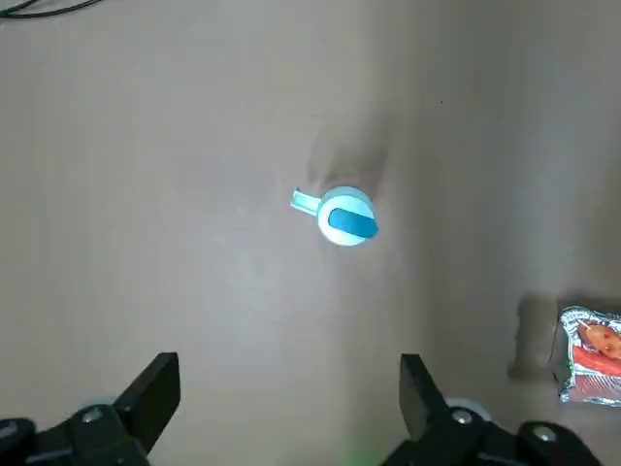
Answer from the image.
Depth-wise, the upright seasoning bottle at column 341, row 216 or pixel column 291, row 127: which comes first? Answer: the upright seasoning bottle at column 341, row 216
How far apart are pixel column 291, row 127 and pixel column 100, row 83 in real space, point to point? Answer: 30.4cm
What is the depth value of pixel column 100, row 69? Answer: 57.2cm
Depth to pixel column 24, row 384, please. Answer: 67.9cm
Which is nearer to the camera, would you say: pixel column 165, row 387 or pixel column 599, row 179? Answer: pixel column 165, row 387
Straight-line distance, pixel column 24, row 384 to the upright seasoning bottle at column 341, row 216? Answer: 68.5cm
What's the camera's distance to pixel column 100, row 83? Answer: 57.6cm
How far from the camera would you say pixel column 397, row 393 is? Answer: 64.7cm
